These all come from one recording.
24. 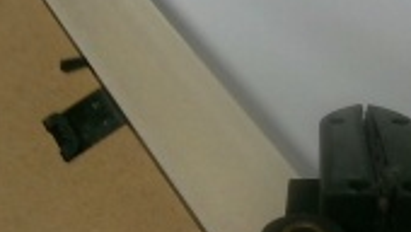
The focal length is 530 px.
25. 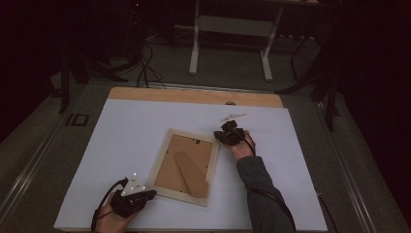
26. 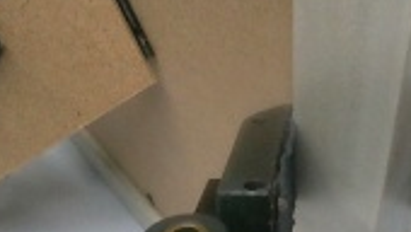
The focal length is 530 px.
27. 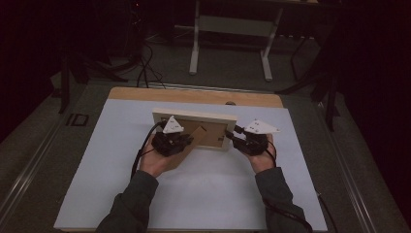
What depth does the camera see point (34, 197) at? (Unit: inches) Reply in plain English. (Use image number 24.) Seen from the camera, point (34, 197) lies at a depth of 5.9 inches.
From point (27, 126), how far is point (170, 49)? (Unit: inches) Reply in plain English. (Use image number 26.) Point (27, 126) and point (170, 49) sit about 2.6 inches from each other.
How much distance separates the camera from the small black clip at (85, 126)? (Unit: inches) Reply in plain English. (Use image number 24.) Along the camera's viewing axis, the small black clip at (85, 126) is 6.2 inches out.
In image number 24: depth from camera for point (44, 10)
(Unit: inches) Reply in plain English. The depth of point (44, 10) is 7.2 inches.
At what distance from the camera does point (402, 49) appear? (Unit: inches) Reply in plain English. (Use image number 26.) Relative to the camera, point (402, 49) sits at a depth of 2.7 inches.
